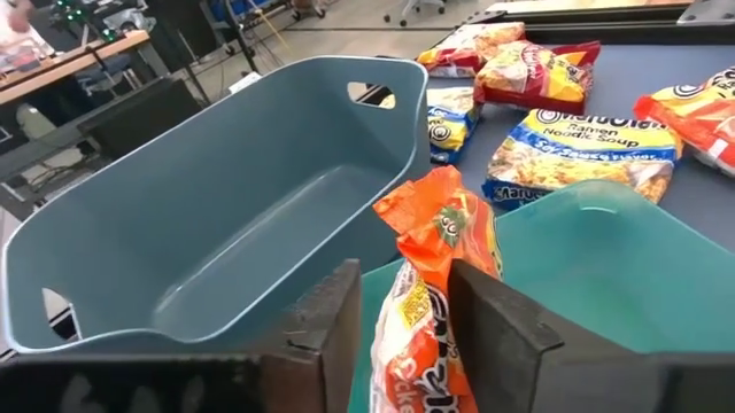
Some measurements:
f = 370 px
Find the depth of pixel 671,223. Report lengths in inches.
6.8 inches
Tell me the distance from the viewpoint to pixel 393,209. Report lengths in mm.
106 millimeters
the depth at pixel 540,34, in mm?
503 millimeters
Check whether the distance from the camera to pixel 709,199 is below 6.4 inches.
No
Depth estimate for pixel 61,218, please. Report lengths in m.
0.264 meters
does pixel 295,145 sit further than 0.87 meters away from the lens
No
